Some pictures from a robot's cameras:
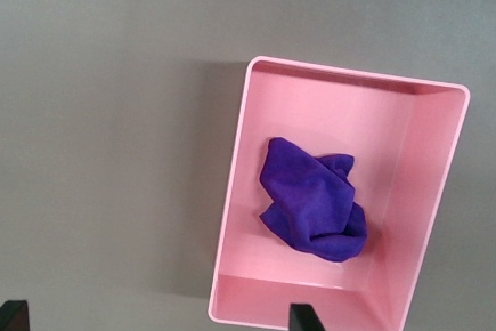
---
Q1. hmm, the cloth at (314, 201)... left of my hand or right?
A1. The cloth at (314, 201)? right.

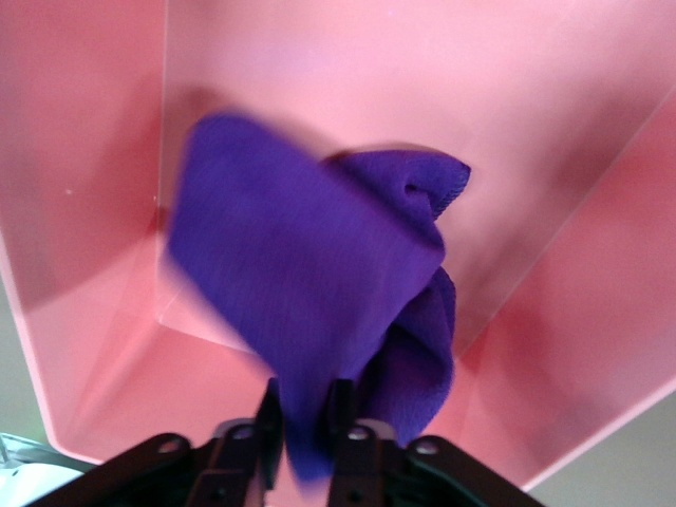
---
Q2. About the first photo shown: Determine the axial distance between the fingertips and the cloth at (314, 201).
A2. 39.3 centimeters from the fingertips.

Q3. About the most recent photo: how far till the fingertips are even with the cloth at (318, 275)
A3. 1.4 centimeters ahead.

